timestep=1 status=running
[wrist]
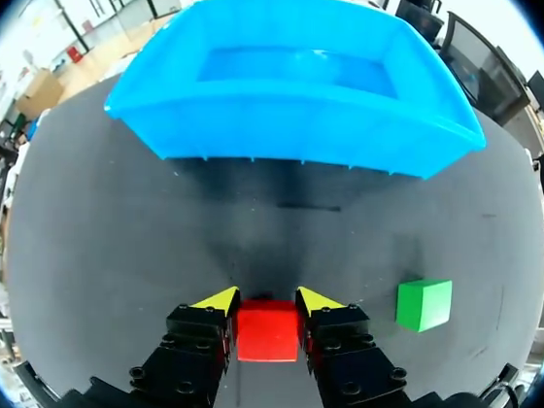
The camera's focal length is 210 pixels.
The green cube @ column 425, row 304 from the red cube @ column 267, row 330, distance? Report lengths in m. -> 0.095 metres
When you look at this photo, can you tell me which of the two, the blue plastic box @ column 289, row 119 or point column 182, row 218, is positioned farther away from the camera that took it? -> point column 182, row 218
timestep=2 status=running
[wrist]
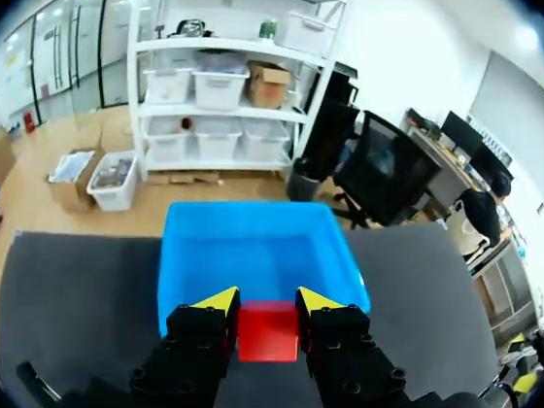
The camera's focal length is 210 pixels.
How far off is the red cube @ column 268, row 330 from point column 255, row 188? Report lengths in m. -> 1.394 metres
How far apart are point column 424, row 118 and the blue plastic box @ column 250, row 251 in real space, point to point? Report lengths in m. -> 2.456 metres
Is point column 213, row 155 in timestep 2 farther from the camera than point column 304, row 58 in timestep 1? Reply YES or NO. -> YES
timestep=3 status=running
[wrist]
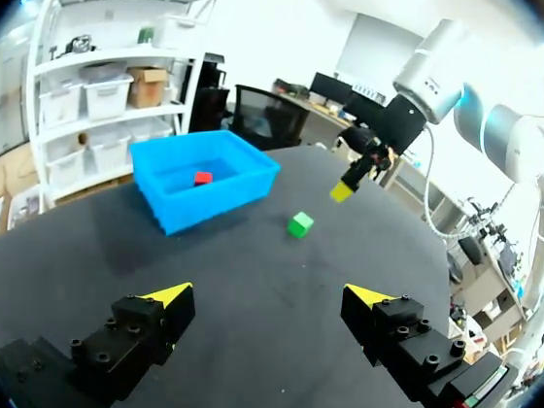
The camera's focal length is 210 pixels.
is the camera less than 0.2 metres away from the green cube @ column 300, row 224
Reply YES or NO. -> NO
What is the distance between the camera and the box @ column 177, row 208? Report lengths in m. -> 0.244 metres
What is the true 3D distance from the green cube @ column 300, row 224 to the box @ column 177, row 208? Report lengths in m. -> 0.196 metres
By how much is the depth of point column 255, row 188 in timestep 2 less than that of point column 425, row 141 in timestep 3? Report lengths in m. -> 0.703 metres
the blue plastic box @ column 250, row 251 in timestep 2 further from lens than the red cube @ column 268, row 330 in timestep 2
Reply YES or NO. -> YES
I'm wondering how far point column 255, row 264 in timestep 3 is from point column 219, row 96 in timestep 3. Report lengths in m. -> 1.647 metres
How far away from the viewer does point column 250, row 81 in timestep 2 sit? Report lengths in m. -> 1.133 metres
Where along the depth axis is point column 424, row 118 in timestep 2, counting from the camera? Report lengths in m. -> 1.680 metres
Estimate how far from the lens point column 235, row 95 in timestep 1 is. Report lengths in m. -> 0.076 metres
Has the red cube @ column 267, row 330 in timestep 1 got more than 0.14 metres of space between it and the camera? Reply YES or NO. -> NO
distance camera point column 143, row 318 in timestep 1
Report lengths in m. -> 0.107 metres
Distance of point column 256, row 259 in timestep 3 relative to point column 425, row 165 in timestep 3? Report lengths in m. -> 2.800 metres
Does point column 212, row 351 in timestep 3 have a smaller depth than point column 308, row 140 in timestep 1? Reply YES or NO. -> NO
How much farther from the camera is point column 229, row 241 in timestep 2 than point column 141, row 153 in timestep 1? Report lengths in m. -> 0.157 metres
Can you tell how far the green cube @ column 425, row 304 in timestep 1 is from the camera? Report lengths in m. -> 0.087 metres
